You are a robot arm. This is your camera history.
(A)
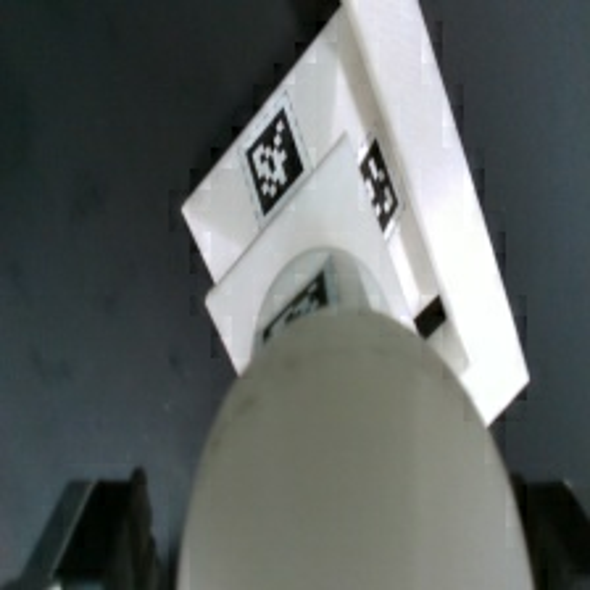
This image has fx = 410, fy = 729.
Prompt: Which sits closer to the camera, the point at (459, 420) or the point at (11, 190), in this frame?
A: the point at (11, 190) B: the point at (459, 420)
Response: B: the point at (459, 420)

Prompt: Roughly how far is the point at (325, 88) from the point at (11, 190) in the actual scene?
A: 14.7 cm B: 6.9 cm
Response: A: 14.7 cm

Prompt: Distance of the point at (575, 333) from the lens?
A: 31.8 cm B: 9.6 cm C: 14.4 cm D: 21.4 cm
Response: D: 21.4 cm

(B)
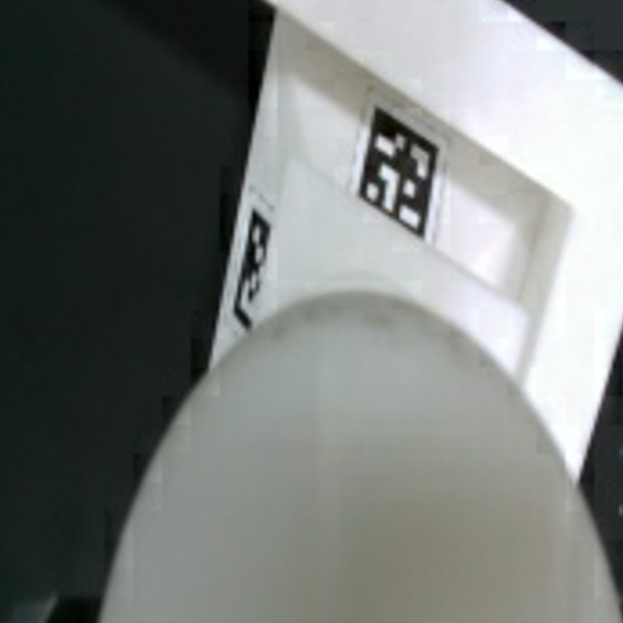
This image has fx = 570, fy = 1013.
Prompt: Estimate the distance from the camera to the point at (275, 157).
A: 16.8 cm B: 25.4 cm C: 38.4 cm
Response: A: 16.8 cm

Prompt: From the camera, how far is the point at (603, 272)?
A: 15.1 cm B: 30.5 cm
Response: A: 15.1 cm

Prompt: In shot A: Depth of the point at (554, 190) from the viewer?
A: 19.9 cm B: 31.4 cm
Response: A: 19.9 cm

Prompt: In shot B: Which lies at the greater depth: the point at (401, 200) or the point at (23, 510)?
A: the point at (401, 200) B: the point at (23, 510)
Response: B: the point at (23, 510)

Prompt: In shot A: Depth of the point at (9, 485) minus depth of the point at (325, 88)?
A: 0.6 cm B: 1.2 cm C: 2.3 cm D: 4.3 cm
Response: D: 4.3 cm

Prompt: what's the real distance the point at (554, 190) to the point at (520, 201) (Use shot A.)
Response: 1.6 cm

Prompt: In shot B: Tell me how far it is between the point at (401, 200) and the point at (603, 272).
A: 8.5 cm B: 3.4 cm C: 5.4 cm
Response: C: 5.4 cm

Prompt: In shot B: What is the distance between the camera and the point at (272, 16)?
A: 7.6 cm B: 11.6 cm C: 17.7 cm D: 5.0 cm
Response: C: 17.7 cm

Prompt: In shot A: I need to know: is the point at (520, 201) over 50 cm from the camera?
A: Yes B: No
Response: B: No

